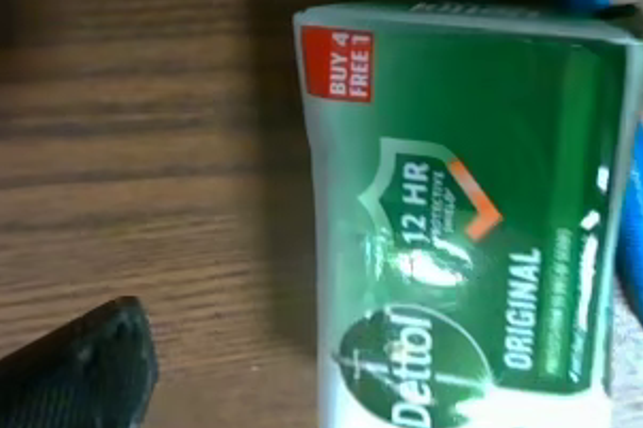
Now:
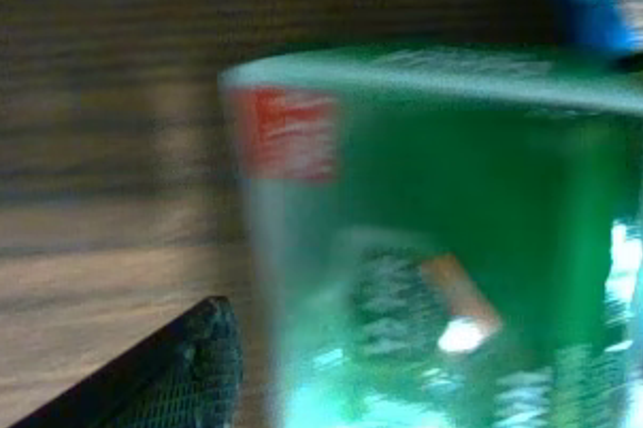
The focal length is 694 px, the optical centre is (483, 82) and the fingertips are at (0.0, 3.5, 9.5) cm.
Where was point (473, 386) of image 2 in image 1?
[479, 267]
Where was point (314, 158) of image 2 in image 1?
[360, 84]
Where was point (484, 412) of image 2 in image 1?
[486, 289]
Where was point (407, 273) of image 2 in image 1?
[425, 177]
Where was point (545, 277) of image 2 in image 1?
[541, 180]
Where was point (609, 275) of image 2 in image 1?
[596, 177]
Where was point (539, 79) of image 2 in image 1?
[542, 21]
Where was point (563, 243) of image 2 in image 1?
[557, 153]
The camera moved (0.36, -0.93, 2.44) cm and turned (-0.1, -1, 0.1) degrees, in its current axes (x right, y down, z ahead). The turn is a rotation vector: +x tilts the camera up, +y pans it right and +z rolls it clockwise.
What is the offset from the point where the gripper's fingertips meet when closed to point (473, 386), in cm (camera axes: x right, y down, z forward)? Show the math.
Match in image 1: (479, 267)
Lens distortion: small
Without the rotation = (479, 267) rotated by (0.1, 1, -0.1) degrees = (491, 266)
Shift in y = 266 − 386 = -120 px
Pixels from centre = 266 − 82 = 184 px
Depth = (focal length × move down − pixels from centre × move ahead) ÷ shift = (694 × (-0.93) − 184 × 2.44) ÷ (-120) = (-645.42 − 448.96) ÷ (-120) = -1094.38 ÷ (-120) = 9.1 cm
Right of the camera = (x − centre x) × depth ÷ focal length = (473 − 483) × 9.1 ÷ 694 = -0.1 cm
Down from the camera = (y − centre y) × depth ÷ focal length = (386 − 82) × 9.1 ÷ 694 = 4.0 cm
From the fingertips = (right, down, depth) − fingertips = (-0.1, 4.0, 9.1) − (0.0, 3.5, 9.5) = (-0.1, 0.5, -0.4) cm
Between the fingers? yes
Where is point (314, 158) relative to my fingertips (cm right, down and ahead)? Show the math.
Match in image 1: (360, 84)
Lens distortion: small
Without the rotation = (360, 84) rotated by (0.1, 1, -0.1) degrees = (372, 83)
Shift in y = 83 − 158 = -75 px
Pixels from centre = 83 − 82 = 1 px
Depth = (focal length × move down − pixels from centre × move ahead) ÷ shift = (694 × (-0.93) − 1 × 2.44) ÷ (-75) = (-645.42 − 2.44) ÷ (-75) = -647.86 ÷ (-75) = 8.6 cm
Right of the camera = (x − centre x) × depth ÷ focal length = (314 − 483) × 8.6 ÷ 694 = -2.1 cm
Down from the camera = (y − centre y) × depth ÷ focal length = (158 − 82) × 8.6 ÷ 694 = 0.9 cm
From the fingertips = (right, down, depth) − fingertips = (-2.1, 0.9, 8.6) − (0.0, 3.5, 9.5) = (-2.1, -2.6, -0.9) cm
Between the fingers? no
